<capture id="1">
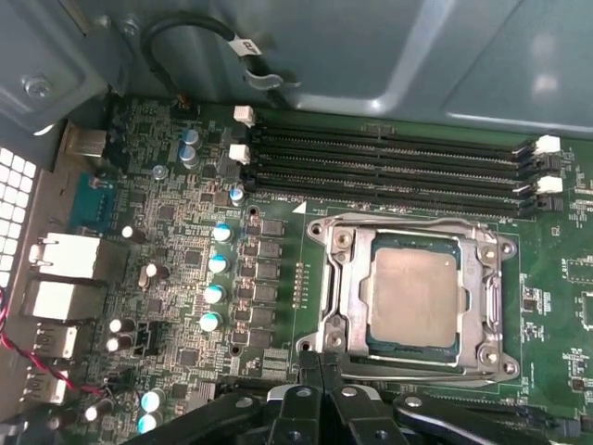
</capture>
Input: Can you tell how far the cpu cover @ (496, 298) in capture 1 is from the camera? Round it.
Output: 7 inches
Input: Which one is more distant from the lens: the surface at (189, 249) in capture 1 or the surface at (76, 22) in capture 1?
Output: the surface at (189, 249) in capture 1
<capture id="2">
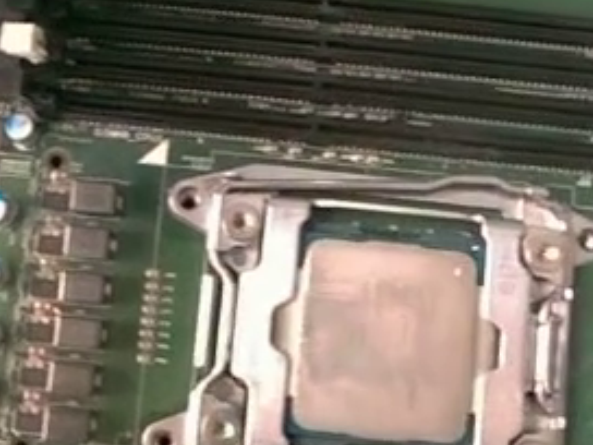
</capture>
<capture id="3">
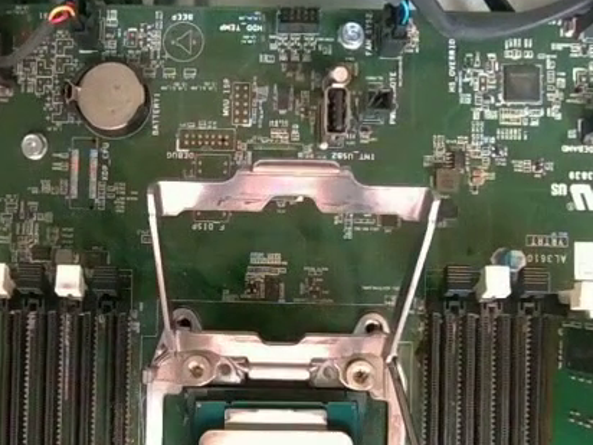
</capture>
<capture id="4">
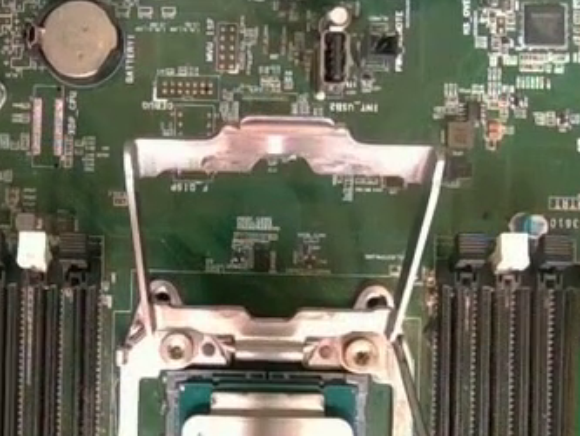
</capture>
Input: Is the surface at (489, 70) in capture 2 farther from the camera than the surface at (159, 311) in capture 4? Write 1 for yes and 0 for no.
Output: 1
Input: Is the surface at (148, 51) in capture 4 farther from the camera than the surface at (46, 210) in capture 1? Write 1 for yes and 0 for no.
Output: 1
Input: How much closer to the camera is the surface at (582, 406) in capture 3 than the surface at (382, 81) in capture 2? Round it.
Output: 2 inches
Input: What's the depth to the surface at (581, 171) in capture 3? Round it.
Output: 7 inches
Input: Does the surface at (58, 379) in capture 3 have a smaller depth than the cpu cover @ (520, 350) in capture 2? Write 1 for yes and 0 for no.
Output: 1
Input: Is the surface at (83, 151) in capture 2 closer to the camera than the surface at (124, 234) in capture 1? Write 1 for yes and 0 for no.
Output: 0
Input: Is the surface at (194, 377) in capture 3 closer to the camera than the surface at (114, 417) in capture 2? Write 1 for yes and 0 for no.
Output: 1
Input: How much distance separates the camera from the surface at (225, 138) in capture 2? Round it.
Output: 8 inches
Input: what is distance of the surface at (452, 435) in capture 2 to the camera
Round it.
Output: 8 inches
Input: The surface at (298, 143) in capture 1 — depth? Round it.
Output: 7 inches
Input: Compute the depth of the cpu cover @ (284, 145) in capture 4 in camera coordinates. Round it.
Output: 7 inches
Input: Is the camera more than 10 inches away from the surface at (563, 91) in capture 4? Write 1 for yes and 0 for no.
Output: 0
